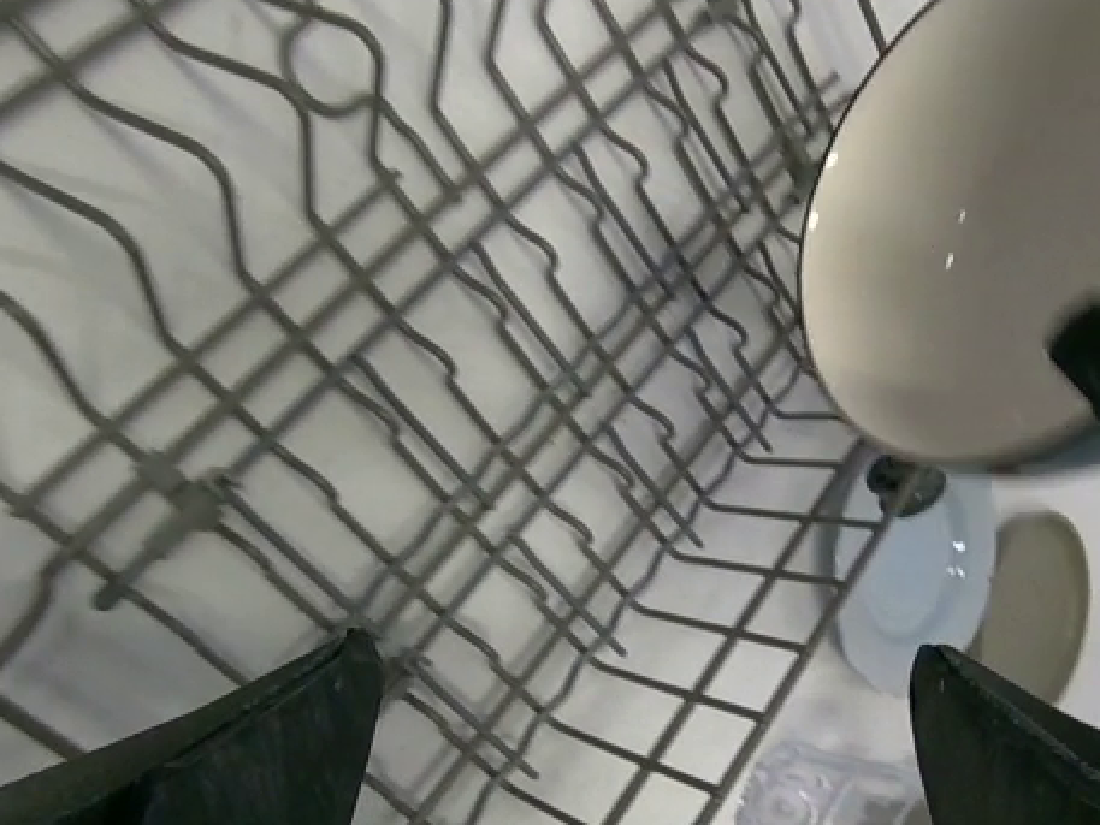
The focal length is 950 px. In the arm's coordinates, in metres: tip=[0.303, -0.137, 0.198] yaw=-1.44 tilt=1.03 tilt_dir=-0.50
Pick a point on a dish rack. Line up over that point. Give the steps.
Dish rack: at (355, 294)
Going straight down, the gripper lands at: (230, 553)
Gap right in the image ≈ 0.040 m
Gap up in the image ≈ 0.080 m
Image right, in the arm's axes = (cos(yaw), sin(yaw)) = (cos(-1.44), sin(-1.44)) = (0.130, -0.991)
Image up, in the arm's axes = (-sin(yaw), cos(yaw)) = (0.991, 0.130)
Move = gap right × image right + gap up × image up = 0.040 × (0.130, -0.991) + 0.080 × (0.991, 0.130) = (0.084, -0.029) m
New position = tip + move = (0.303, -0.137) + (0.084, -0.029) = (0.387, -0.166) m
Distance to move = √(0.084² + (-0.029)²) = 0.089 m
Lined up already (within 0.02 m)? 0.089 ≥ 0.02, so no
